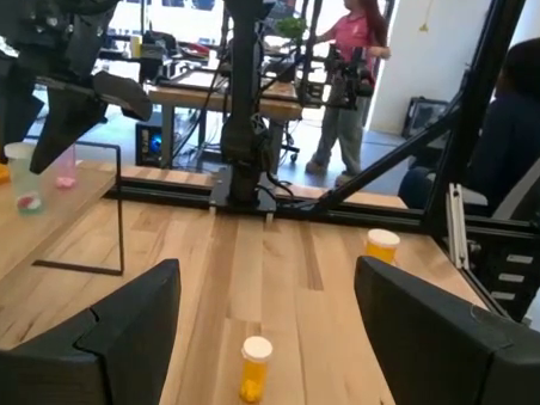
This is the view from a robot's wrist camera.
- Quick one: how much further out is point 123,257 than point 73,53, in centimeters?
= 23.7
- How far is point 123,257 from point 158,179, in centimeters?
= 29.9
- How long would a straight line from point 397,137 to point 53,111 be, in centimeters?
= 539.4
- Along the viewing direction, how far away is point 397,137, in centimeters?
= 531.8
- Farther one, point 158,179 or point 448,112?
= point 158,179
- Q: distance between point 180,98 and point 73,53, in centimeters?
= 175.2
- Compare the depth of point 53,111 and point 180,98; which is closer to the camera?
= point 53,111
